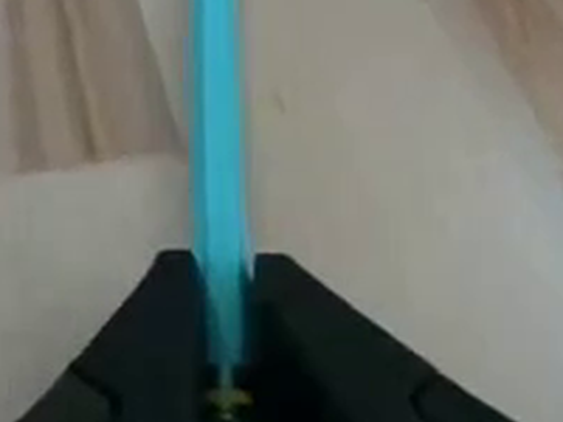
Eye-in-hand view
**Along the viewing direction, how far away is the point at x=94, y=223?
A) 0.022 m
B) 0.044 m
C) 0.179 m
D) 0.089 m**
D)

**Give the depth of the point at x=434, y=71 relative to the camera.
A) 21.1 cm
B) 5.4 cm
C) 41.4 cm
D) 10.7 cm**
D)

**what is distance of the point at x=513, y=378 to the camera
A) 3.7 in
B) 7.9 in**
A)

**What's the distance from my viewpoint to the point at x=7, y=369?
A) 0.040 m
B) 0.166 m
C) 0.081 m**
C)

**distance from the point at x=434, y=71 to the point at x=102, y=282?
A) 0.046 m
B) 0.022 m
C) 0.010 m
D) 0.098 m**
A)

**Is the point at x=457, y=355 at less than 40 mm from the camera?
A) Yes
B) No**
B)

